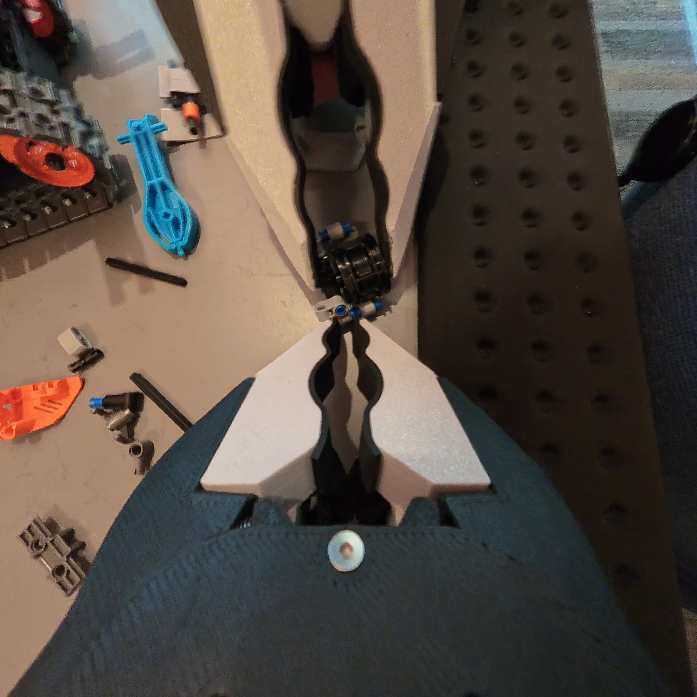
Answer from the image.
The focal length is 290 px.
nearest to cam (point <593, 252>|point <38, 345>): point <593, 252>
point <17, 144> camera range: 5.5 inches
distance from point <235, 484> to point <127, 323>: 5.7 inches
